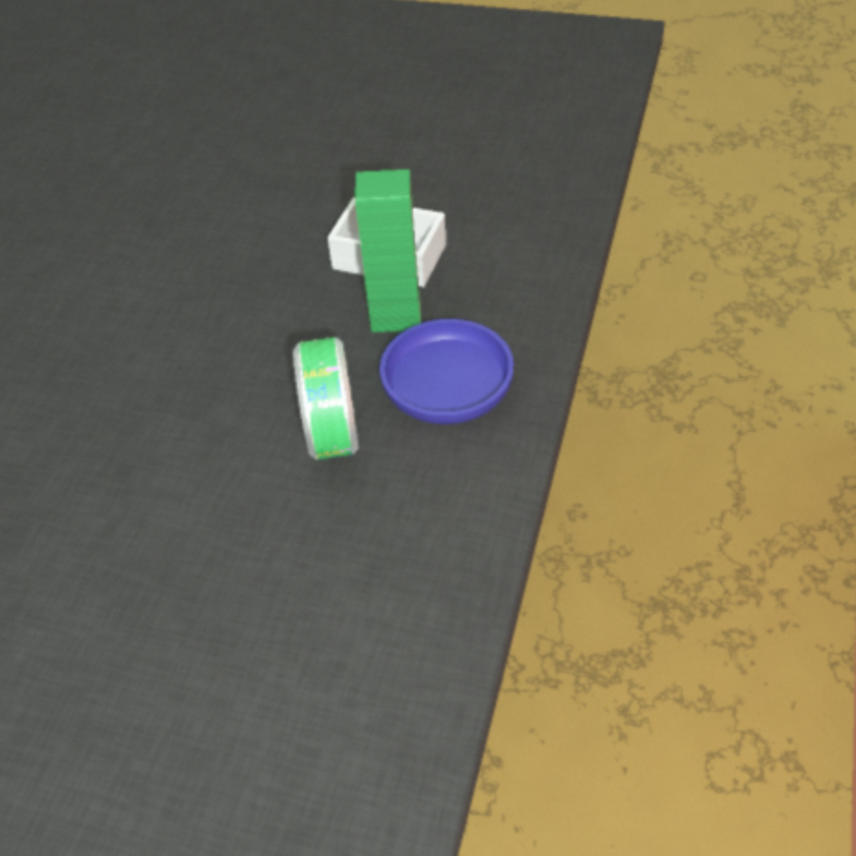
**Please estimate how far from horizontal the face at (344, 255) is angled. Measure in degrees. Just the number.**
90

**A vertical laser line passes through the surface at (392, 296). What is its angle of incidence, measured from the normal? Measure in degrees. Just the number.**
90

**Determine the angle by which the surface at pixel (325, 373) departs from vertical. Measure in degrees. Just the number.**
71

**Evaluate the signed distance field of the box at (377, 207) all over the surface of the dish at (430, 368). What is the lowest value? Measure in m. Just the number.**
0.012

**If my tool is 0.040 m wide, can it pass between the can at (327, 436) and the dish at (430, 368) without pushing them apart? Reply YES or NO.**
NO.

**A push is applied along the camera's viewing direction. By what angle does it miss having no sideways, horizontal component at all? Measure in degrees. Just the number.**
41

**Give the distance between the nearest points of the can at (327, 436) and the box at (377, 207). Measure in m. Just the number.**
0.068

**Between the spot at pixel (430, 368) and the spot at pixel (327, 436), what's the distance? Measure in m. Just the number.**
0.133

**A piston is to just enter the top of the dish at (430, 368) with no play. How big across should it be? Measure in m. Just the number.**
0.095

